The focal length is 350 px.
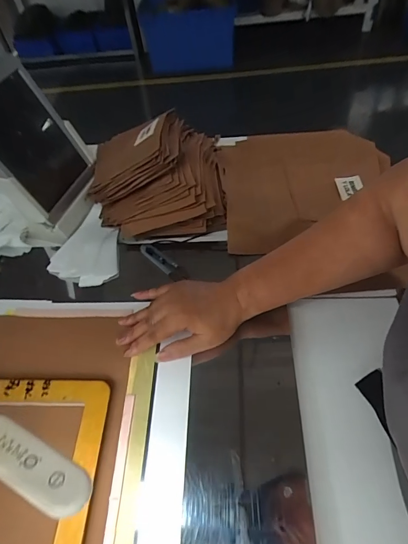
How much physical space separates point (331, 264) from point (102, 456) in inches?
12.50

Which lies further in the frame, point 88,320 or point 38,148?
point 38,148

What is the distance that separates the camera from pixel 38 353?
1.467 ft

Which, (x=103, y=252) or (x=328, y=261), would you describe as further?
(x=103, y=252)

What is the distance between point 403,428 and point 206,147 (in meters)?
0.513

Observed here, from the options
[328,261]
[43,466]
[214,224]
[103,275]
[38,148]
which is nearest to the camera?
[43,466]

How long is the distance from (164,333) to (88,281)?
0.166 m

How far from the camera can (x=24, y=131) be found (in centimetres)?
59.8

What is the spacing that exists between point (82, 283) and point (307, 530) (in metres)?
0.592

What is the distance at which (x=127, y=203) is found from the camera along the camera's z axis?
548 millimetres

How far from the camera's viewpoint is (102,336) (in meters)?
0.454

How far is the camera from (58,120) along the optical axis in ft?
1.821

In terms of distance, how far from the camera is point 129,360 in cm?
42.6

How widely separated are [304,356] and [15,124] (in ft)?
1.918

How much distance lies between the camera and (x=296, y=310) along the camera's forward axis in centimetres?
47.7

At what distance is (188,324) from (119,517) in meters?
0.200

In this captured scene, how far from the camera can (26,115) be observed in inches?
22.34

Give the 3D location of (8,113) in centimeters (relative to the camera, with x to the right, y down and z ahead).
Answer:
(-31.6, -25.6, 56.5)

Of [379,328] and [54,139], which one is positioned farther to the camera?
[54,139]

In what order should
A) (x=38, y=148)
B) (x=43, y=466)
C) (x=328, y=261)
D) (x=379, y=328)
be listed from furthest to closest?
(x=38, y=148)
(x=379, y=328)
(x=328, y=261)
(x=43, y=466)

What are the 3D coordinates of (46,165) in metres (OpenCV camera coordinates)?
(-0.300, -0.204, 0.668)

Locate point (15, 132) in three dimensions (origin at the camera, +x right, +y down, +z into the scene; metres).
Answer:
(-0.326, -0.240, 0.604)

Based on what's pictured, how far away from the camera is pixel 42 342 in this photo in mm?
456
